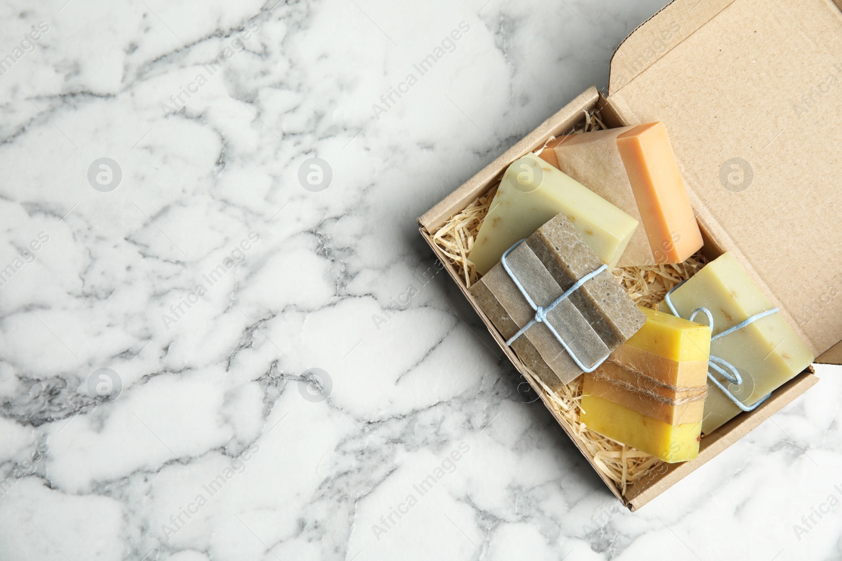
Width of the stack of soap bar at 572,317 please. I need it in cm. Tell me briefly.
About 6.6 cm.
Length of the handmade soap bar at 745,344, in cm? Tell me briefly.
About 8.4 cm, I think.
What's the real length of the kraft paper wrapper at 647,395, longest dimension, in cm? Tell me briefly.
Estimated 7.0 cm.
9 cm: is the light blue string tied around soap at 549,308 wider than that?
no
Find the true width of the handmade soap bar at 745,344. I need it in cm. Tell me briefly.
4.5 cm, roughly.
What's the depth of the kraft paper wrapper at 647,395 in this frame, in cm? Tell me briefly.
Estimated at 36.3 cm.
